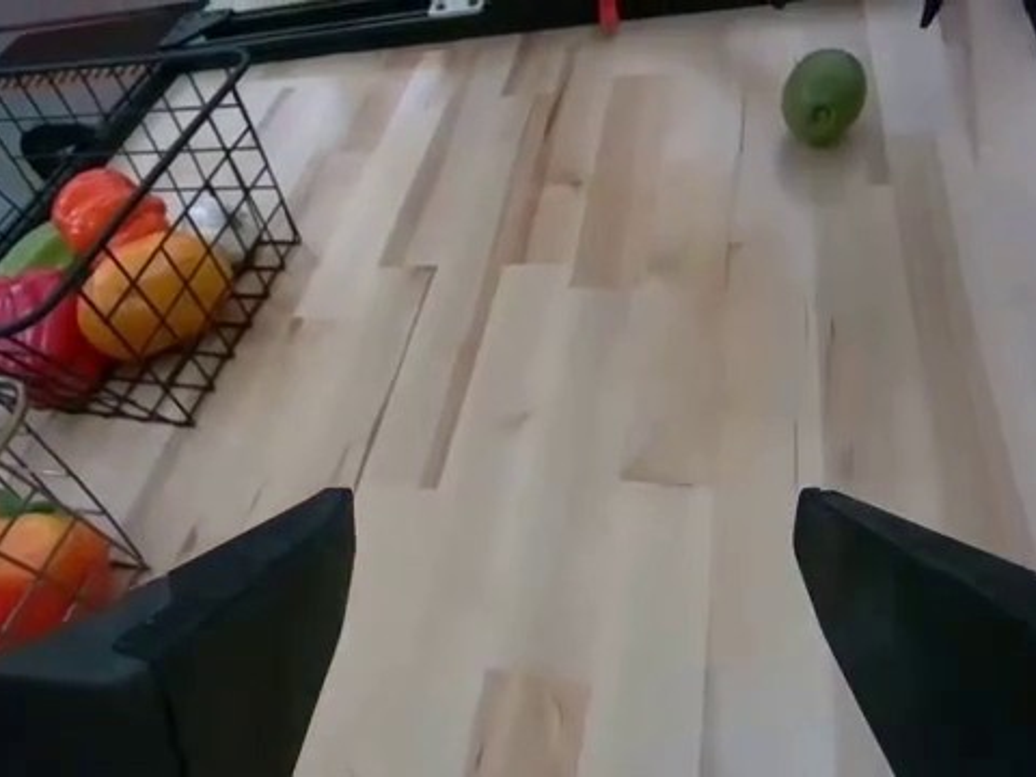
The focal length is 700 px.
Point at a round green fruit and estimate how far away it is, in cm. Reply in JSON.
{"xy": [827, 87], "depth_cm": 40.5}
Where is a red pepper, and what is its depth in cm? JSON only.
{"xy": [46, 355], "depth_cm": 40.7}
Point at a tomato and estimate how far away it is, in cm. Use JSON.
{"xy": [50, 549], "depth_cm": 30.3}
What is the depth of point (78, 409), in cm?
43.4
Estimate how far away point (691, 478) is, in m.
0.318
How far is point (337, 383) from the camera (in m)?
0.401
